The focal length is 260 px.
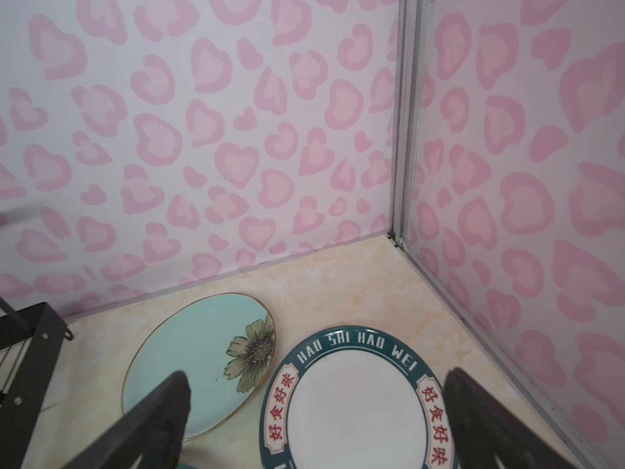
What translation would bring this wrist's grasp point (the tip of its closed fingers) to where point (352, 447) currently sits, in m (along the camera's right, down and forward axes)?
(0.042, 0.159, 0.181)

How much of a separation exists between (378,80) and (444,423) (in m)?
0.450

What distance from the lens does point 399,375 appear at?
0.319 m

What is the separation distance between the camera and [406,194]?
0.521 m

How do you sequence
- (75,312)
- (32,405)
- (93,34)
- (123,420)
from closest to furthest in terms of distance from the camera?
(123,420) → (32,405) → (93,34) → (75,312)

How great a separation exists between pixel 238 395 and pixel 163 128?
369 mm

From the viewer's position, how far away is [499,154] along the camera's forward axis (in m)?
0.320

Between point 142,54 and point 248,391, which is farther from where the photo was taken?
point 142,54

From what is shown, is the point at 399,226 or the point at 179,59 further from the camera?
the point at 399,226

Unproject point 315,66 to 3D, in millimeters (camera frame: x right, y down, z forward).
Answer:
(4, -241, 403)

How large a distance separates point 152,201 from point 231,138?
16.9 centimetres

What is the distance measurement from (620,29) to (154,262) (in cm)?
64.2

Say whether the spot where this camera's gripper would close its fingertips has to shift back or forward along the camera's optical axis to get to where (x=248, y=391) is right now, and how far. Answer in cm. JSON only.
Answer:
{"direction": "forward", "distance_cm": 22.6}

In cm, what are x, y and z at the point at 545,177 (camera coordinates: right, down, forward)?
(24.5, -5.6, 27.4)

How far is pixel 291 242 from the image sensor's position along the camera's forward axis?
0.549 meters

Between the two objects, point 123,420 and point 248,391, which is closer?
point 123,420

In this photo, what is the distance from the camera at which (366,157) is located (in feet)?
1.627

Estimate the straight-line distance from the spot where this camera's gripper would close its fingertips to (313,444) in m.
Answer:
0.246

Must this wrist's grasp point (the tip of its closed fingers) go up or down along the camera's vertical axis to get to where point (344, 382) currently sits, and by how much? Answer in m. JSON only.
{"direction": "down", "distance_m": 0.123}

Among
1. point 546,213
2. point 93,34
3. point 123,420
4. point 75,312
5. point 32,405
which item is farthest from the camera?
point 75,312

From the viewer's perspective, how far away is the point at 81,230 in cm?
43.9

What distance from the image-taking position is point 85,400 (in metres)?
0.348

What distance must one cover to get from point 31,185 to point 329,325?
1.603 feet

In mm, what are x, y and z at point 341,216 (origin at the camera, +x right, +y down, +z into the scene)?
(62, -35, 547)

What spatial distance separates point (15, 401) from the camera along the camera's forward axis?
291 millimetres

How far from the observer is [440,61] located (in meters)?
0.375

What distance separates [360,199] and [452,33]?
27.8 cm
